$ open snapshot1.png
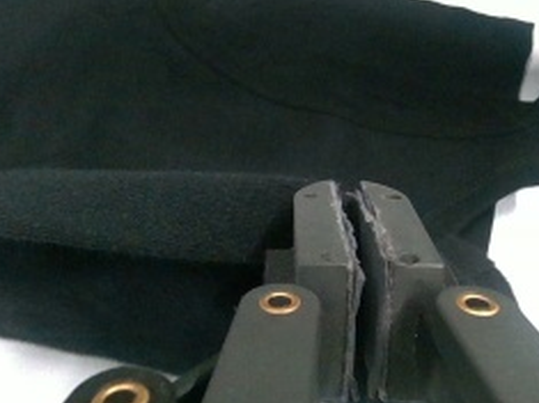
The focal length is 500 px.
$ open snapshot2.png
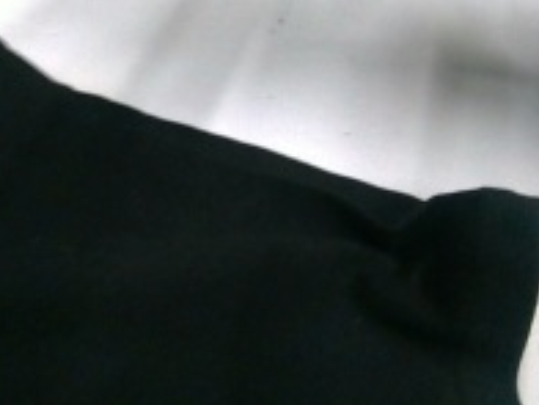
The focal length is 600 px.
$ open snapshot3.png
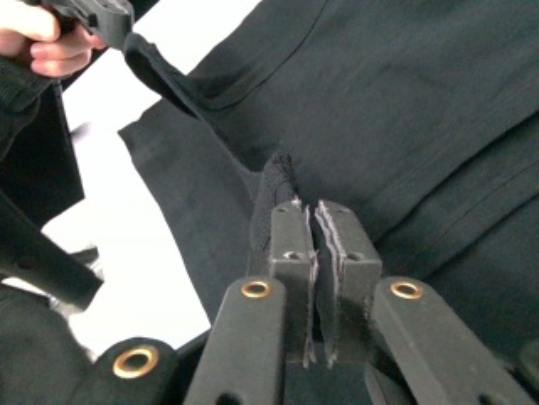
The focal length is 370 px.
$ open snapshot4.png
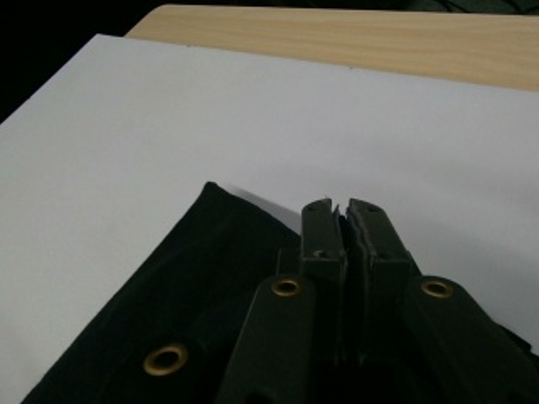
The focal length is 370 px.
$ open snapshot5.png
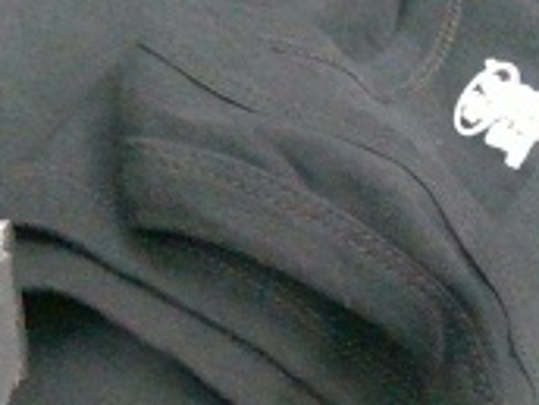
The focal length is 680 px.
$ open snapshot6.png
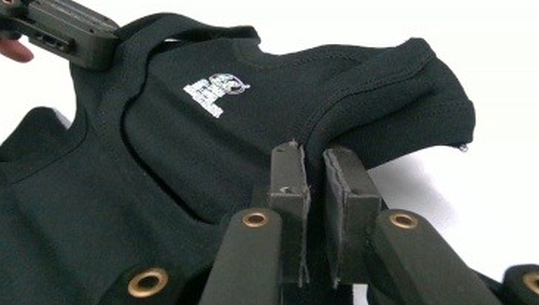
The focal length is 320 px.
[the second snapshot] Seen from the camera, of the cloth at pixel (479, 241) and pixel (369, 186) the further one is pixel (369, 186).
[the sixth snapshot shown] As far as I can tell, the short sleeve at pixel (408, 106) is 10 cm from the camera.
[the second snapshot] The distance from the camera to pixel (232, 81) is 26 cm.
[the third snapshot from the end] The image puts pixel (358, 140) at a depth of 22 cm.
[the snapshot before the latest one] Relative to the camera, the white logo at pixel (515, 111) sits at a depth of 18 cm.
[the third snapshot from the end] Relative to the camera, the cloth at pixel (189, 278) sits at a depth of 20 cm.
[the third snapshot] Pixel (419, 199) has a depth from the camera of 16 cm.
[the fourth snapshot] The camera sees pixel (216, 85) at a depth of 33 cm.
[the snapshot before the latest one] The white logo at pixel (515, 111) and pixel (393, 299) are 8 cm apart.
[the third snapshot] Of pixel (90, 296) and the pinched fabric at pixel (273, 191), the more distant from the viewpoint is pixel (90, 296).
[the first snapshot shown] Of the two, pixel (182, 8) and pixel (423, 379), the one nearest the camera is pixel (423, 379).
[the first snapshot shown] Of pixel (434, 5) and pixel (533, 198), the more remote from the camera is pixel (434, 5).
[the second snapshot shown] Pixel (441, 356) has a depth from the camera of 20 cm.
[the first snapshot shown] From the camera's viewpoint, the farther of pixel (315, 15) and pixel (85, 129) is pixel (315, 15).
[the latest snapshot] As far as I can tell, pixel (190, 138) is 14 cm from the camera.
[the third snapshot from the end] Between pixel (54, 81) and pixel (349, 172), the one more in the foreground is pixel (349, 172).
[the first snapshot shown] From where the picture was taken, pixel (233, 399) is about 5 cm away.
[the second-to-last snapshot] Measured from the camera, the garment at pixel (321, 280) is 13 cm away.
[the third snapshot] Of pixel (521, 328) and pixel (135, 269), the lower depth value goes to pixel (521, 328).
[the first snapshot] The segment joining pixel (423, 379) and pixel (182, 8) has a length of 26 cm.
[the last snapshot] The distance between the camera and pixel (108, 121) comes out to 17 cm.
